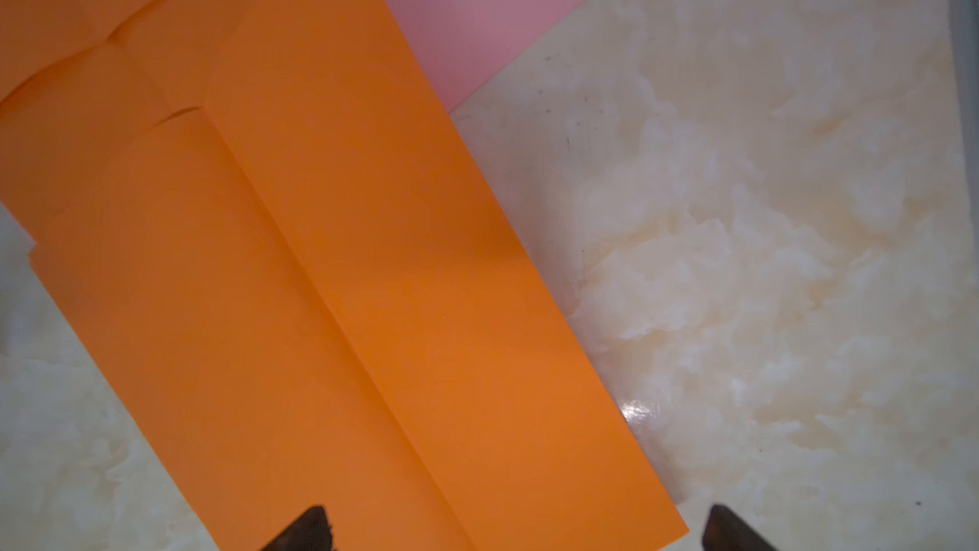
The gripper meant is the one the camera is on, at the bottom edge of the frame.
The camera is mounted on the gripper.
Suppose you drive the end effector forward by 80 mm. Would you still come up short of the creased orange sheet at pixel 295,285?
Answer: yes
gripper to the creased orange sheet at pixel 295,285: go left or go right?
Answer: left
